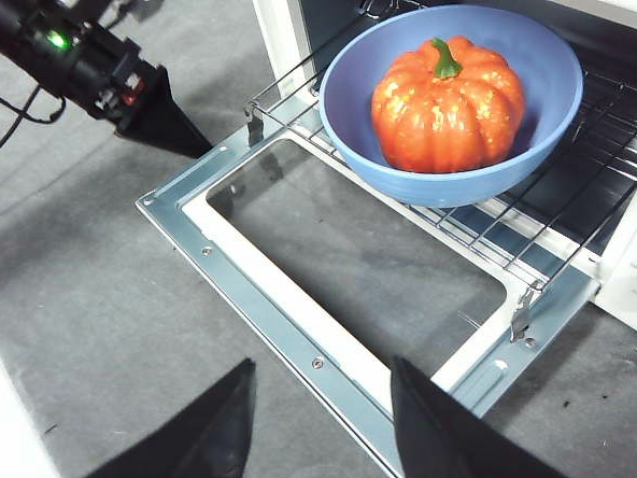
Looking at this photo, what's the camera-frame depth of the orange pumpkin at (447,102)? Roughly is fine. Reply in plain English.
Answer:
The distance between the lens and the orange pumpkin at (447,102) is 25cm.
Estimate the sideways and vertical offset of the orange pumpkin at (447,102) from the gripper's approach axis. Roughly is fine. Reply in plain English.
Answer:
Aligning the claw with the orange pumpkin at (447,102) in the gripper's own frame takes 6cm right and 6cm up.
